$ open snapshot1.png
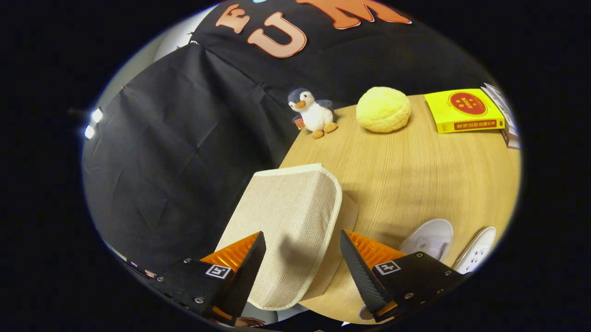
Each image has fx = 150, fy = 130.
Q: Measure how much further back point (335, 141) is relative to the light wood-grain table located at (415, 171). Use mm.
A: Seen from the camera, point (335, 141) lies further off than the light wood-grain table located at (415, 171) by about 237 mm.
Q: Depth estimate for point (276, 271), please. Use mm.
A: Point (276, 271) appears at a camera distance of 142 mm.
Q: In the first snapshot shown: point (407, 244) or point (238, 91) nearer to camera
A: Comparing how far point (407, 244) and point (238, 91) are from the camera, the nearer is point (407, 244).
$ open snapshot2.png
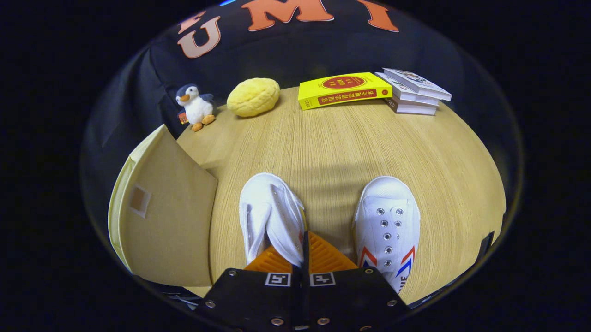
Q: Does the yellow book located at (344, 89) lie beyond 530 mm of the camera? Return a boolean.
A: false
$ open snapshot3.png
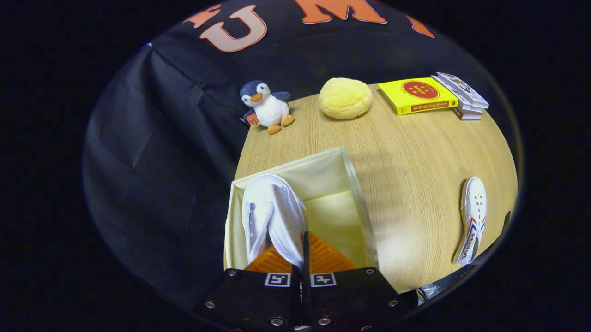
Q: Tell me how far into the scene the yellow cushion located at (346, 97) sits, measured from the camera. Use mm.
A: Seen from the camera, the yellow cushion located at (346, 97) lies at a depth of 342 mm.
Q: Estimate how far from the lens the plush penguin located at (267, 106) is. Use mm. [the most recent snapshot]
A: The distance from the camera to the plush penguin located at (267, 106) is 445 mm.
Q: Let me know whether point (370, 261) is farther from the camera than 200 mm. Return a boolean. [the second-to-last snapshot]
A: false
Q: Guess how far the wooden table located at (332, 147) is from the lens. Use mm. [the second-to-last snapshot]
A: From where the picture was taken, the wooden table located at (332, 147) is about 279 mm away.
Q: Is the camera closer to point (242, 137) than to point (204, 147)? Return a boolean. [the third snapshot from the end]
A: false
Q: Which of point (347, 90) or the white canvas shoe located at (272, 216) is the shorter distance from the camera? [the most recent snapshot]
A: Of point (347, 90) and the white canvas shoe located at (272, 216), the shallower in depth is the white canvas shoe located at (272, 216).
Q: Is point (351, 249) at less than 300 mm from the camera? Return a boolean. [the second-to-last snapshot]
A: true
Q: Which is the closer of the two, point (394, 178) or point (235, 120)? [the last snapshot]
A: Of point (394, 178) and point (235, 120), the shallower in depth is point (394, 178).
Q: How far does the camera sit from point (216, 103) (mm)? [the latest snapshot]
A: The camera sees point (216, 103) at a depth of 691 mm.
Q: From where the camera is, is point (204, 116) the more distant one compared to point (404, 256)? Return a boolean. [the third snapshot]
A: true
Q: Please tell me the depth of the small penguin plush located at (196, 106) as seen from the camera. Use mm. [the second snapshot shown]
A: Looking through the camera, the small penguin plush located at (196, 106) is about 412 mm away.
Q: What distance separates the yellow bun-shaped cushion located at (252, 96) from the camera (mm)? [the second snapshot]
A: The z-distance from the camera to the yellow bun-shaped cushion located at (252, 96) is 346 mm.
